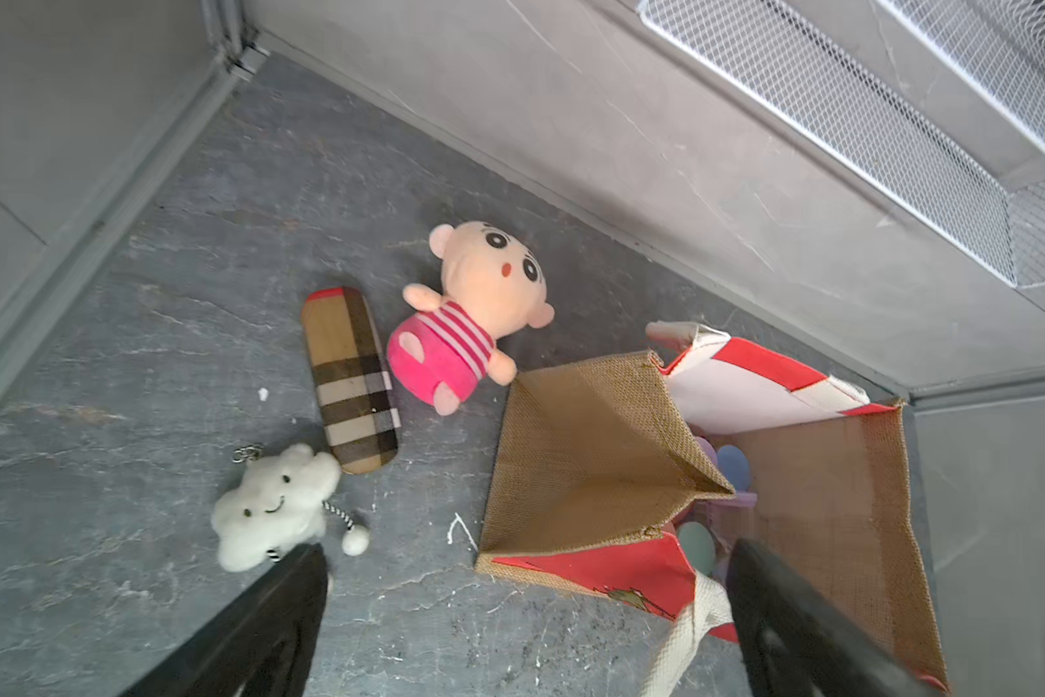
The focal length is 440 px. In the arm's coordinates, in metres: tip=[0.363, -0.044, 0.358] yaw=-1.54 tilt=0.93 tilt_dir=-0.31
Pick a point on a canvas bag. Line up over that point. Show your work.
Canvas bag: pixel (601, 463)
Spot straight below the gripper: (371, 532)
Offset right in the picture ≈ 0.167 m
Offset up in the picture ≈ 0.048 m
Picture right, in the arm's axes = (cos(yaw), sin(yaw)) = (cos(-1.54), sin(-1.54)) = (0.031, -1.000)
Picture up, in the arm's axes = (-sin(yaw), cos(yaw)) = (1.000, 0.031)
Move = offset right * picture right + offset up * picture up = 0.167 * (0.031, -1.000) + 0.048 * (1.000, 0.031) = (0.053, -0.166) m
New position = tip + move = (0.363, -0.044) + (0.053, -0.166) = (0.416, -0.210) m
Length of the move = sqrt(0.053^2 + (-0.166)^2) = 0.174 m
Already lined up (within 0.02 m)? 0.174 >= 0.02, so no
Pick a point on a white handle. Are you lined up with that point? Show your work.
White handle: pixel (706, 613)
Spot straight below the gripper: (371, 532)
Offset right in the picture ≈ 0.150 m
Offset up in the picture ≈ -0.035 m
Picture right, in the arm's axes = (cos(yaw), sin(yaw)) = (cos(-1.54), sin(-1.54)) = (0.031, -1.000)
Picture up, in the arm's axes = (-sin(yaw), cos(yaw)) = (1.000, 0.031)
Move = offset right * picture right + offset up * picture up = 0.150 * (0.031, -1.000) + (-0.035) * (1.000, 0.031) = (-0.030, -0.151) m
New position = tip + move = (0.363, -0.044) + (-0.030, -0.151) = (0.333, -0.195) m
Length of the move = sqrt((-0.030)^2 + (-0.151)^2) = 0.154 m
Lined up (within 0.02 m)? 0.154 >= 0.02, so no
